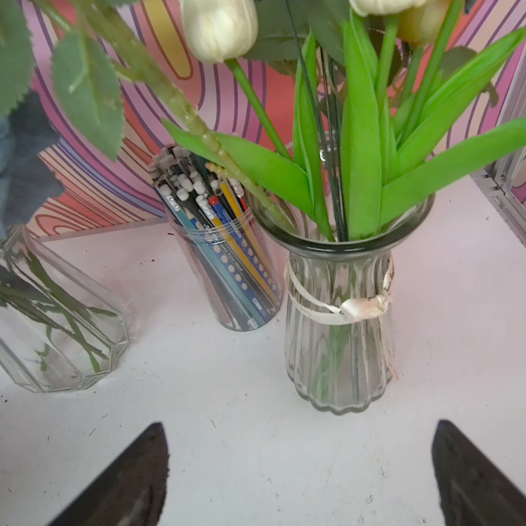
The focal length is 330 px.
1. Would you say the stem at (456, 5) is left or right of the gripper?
The answer is right.
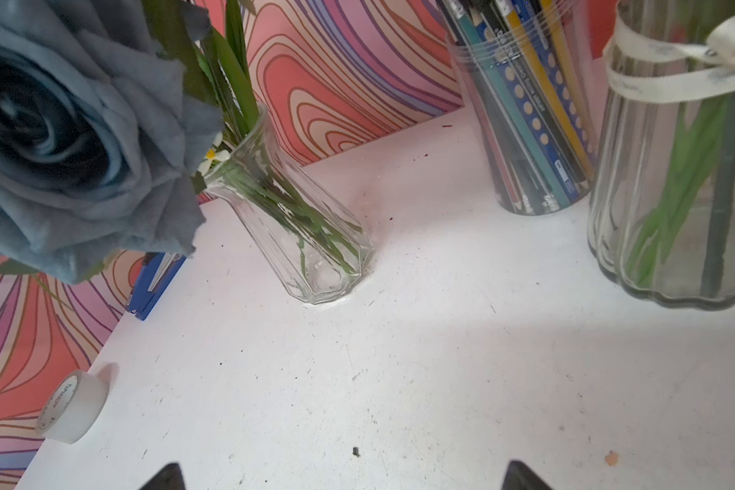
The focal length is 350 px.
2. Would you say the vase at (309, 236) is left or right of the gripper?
The answer is left.
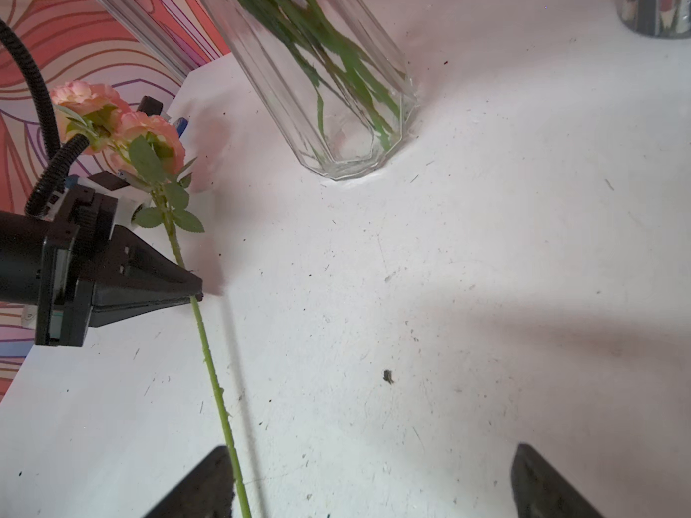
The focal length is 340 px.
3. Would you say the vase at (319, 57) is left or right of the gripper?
The answer is left.
